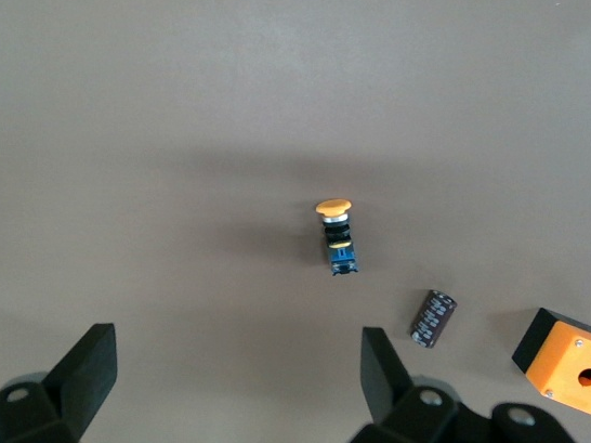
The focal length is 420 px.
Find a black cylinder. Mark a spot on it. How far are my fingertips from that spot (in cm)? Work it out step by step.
Where the fingertips would meet: pixel (242, 337), depth ~ 16.4 cm
Black cylinder: pixel (435, 314), depth ~ 47.6 cm
Ahead = object depth - fingertip depth = 47.6 - 16.4 = 31.2 cm
Right of the fingertips ~ 20.0 cm
Down from the fingertips ~ 8.9 cm
Straight-line distance = sqrt(ahead**2 + right**2 + down**2) = sqrt(31.2**2 + 20.0**2 + 8.9**2) = 38.1 cm
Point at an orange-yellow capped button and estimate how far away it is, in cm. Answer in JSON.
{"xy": [338, 237], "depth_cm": 46.0}
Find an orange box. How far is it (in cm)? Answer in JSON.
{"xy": [572, 361], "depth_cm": 44.0}
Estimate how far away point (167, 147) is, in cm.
48.0
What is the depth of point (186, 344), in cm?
53.1
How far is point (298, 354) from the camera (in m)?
0.525
